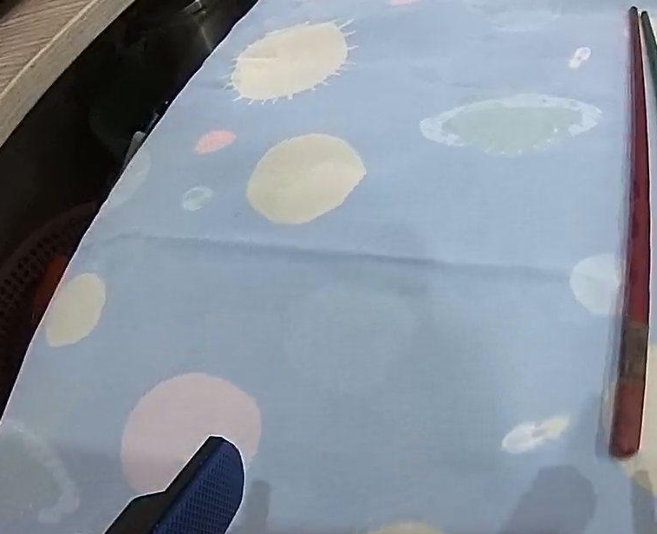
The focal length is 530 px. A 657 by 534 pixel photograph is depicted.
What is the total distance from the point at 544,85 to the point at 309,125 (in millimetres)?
104

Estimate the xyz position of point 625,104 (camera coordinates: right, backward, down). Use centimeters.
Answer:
(12.2, -19.3, -7.1)

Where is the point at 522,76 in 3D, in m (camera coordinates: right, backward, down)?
(0.083, -0.215, -0.086)

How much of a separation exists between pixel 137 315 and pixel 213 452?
3.93 inches

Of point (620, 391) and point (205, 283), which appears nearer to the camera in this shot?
point (620, 391)

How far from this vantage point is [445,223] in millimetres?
179

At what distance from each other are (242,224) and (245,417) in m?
0.076

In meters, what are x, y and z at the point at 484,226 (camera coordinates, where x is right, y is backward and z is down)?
(0.052, -0.174, -0.014)

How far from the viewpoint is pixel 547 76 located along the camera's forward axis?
213 millimetres

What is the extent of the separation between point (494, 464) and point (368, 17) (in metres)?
0.239

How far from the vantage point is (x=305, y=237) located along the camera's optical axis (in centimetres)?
19.1

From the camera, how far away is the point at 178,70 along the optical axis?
1.727ft

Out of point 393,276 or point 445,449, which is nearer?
point 445,449

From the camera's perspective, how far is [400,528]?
12.7 cm

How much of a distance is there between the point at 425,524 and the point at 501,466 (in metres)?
0.026

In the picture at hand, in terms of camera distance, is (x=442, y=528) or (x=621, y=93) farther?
(x=621, y=93)

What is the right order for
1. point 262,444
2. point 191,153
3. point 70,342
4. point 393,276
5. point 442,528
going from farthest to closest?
point 191,153
point 70,342
point 393,276
point 262,444
point 442,528

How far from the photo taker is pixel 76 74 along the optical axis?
0.589m

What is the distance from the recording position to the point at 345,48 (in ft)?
0.849

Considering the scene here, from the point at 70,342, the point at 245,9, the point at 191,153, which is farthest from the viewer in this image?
the point at 245,9

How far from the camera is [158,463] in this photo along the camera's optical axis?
0.155m

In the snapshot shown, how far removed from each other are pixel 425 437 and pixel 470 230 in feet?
0.239

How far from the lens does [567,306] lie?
150 mm
